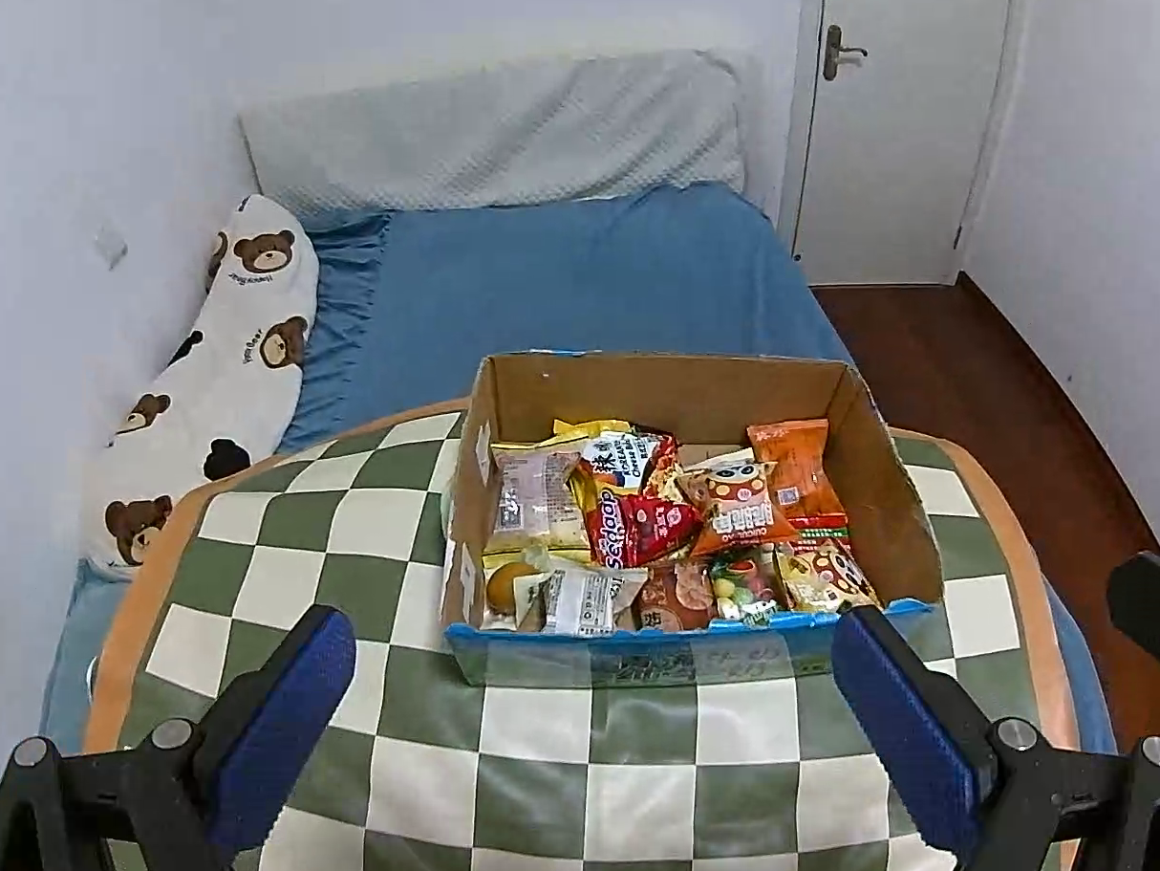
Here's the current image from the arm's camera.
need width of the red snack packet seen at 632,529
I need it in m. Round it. 0.06 m
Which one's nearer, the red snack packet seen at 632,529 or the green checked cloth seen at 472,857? The green checked cloth
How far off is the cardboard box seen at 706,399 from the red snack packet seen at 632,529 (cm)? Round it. 15 cm
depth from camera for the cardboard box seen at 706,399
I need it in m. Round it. 0.53 m
